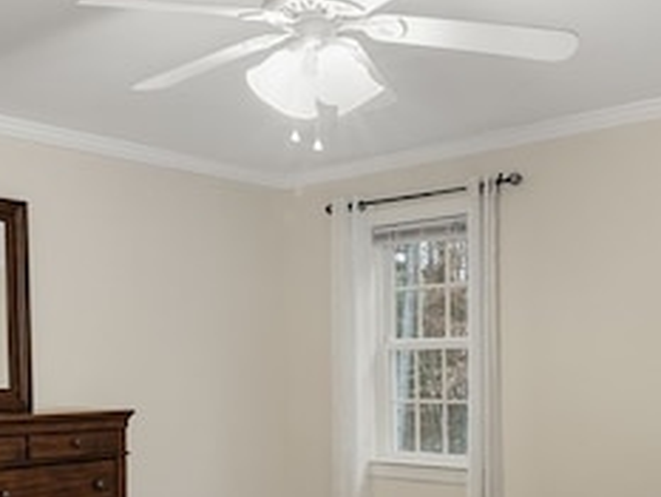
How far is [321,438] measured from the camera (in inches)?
208

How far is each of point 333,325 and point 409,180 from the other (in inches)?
34.7

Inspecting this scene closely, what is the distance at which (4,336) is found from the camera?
4.01 m

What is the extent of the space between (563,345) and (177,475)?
2.05m

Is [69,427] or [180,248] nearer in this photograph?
[69,427]

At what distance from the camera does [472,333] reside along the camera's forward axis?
4642 millimetres

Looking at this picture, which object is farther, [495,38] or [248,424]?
[248,424]

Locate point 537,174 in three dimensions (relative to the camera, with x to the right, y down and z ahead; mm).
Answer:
(961, -327, 4593)

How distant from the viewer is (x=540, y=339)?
4488 millimetres

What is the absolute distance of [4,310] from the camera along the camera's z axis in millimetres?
4039

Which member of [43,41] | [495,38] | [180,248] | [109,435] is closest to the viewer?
[495,38]

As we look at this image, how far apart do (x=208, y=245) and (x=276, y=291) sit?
1.92 feet

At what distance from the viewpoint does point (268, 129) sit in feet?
14.8

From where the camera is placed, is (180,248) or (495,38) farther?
(180,248)

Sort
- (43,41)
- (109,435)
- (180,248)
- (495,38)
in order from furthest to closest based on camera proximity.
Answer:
(180,248)
(109,435)
(43,41)
(495,38)

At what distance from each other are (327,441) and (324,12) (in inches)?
131

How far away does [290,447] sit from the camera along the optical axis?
5.40m

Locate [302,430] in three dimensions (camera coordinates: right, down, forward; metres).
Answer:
(-0.17, 1.07, 5.37)

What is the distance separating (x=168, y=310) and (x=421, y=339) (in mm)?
1364

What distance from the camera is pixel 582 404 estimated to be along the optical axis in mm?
4333

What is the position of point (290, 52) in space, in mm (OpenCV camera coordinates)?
(-116, -515, 2583)

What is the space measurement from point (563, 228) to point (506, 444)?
3.45ft

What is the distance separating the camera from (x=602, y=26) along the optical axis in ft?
11.0
